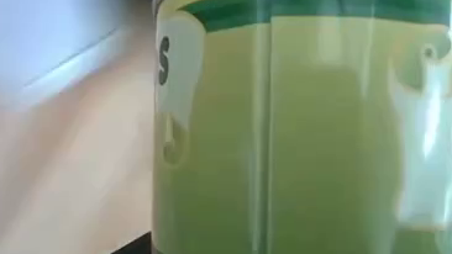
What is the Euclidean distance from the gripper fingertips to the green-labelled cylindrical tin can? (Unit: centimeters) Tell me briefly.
5.2 cm from the fingertips.

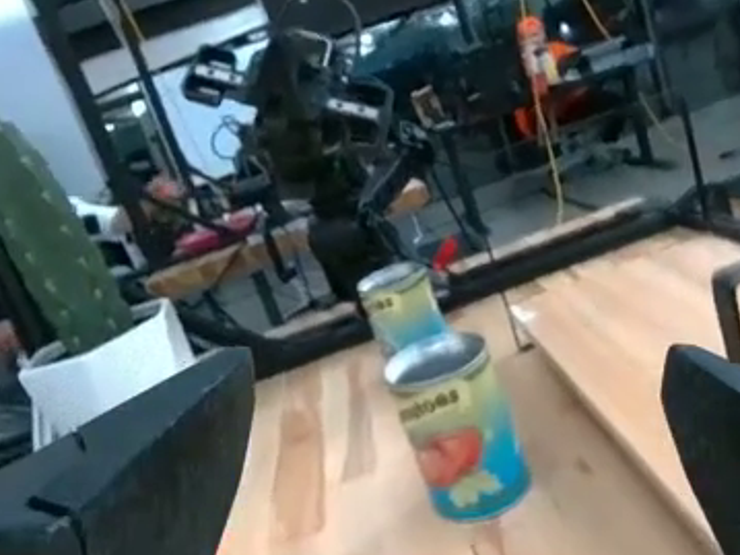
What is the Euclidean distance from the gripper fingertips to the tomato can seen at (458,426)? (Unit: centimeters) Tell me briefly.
27.8 cm from the fingertips.

